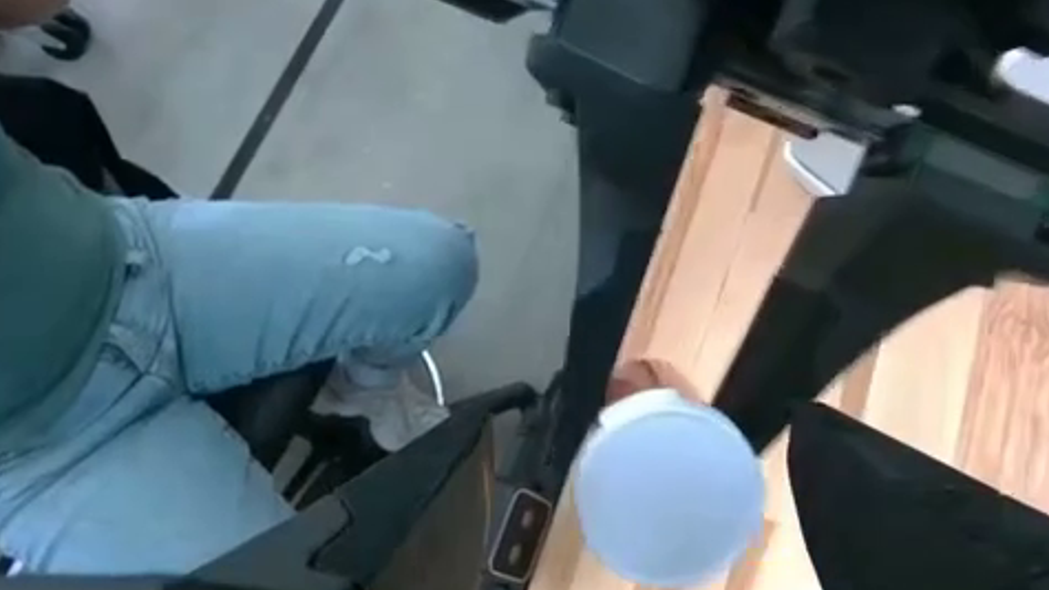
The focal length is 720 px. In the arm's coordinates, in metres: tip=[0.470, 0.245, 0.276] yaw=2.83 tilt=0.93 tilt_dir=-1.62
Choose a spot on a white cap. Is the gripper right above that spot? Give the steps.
White cap: at (668, 491)
Spot straight below the gripper: (659, 450)
Error right in the picture ≈ 0.000 m
Error up in the picture ≈ -0.005 m
Picture right, in the arm's axes = (cos(yaw), sin(yaw)) = (cos(2.83), sin(2.83)) = (-0.952, 0.307)
Picture up, in the arm's axes = (-sin(yaw), cos(yaw)) = (-0.307, -0.952)
Move = error right * picture right + error up * picture up = 0.000 * (-0.952, 0.307) + (-0.005) * (-0.307, -0.952) = (0.002, 0.005) m
Target = tip + move = (0.470, 0.245) + (0.002, 0.005) = (0.472, 0.250) m
Length of the move = sqrt(0.002^2 + 0.005^2) = 0.005 m
Lined up (within 0.02 m)? 0.005 < 0.02, so yes
